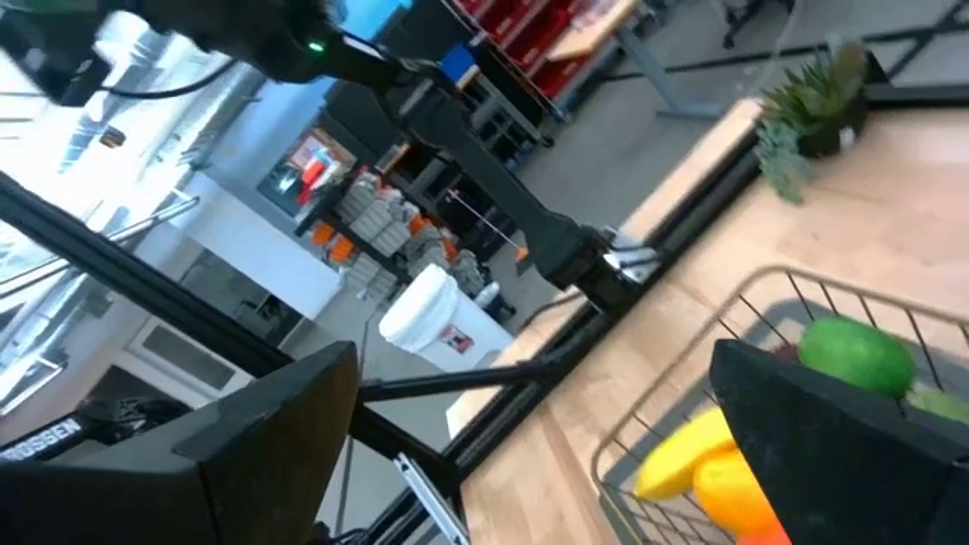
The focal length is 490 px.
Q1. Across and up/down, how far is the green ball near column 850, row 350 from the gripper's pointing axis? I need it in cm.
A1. Right: 21.2 centimetres and down: 9.2 centimetres

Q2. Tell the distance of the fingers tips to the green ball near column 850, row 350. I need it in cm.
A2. Approximately 28.5 centimetres

